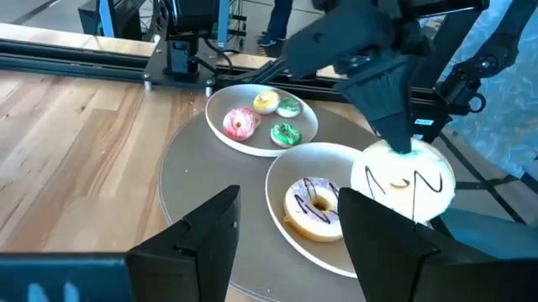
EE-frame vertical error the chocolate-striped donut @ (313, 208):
down: 11.1 cm
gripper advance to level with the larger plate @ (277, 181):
22.2 cm
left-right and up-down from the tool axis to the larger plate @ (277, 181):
left: 0.2 cm, down: 9.9 cm
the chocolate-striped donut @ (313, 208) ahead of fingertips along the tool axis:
17.7 cm
